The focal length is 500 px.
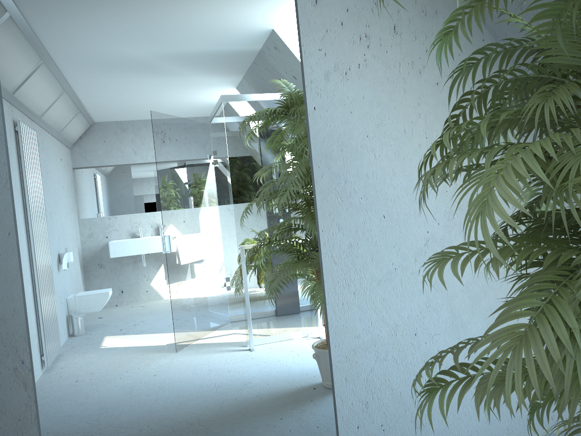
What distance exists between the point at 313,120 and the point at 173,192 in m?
0.62

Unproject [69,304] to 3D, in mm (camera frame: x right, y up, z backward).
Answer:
(-791, -308, -1800)

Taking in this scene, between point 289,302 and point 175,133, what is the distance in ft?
2.60

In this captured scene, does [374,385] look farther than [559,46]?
Yes

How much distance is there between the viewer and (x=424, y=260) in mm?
2145

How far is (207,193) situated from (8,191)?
2.24 ft

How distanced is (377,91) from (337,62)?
0.21 metres

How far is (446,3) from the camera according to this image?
85.3 inches

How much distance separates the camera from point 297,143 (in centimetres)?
201

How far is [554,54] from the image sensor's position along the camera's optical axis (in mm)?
1108

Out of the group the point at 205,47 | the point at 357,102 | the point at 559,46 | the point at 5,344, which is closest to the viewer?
the point at 559,46

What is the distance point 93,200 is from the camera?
1.82 metres

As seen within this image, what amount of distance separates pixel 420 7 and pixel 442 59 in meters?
0.24

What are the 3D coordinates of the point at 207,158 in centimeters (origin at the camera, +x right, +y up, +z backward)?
(-32, 23, -192)

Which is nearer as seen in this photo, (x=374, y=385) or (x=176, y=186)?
(x=176, y=186)

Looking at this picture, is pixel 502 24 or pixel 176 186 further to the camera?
pixel 502 24

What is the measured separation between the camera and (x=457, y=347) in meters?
1.23

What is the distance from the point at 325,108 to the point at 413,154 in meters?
0.43

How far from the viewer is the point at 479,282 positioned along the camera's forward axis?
2.22 m

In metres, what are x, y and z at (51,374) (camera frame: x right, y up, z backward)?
(-0.85, -0.56, -1.79)

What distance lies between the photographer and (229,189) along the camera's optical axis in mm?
1946

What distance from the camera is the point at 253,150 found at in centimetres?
197

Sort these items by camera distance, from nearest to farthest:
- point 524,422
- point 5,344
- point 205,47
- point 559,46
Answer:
point 559,46 → point 5,344 → point 205,47 → point 524,422
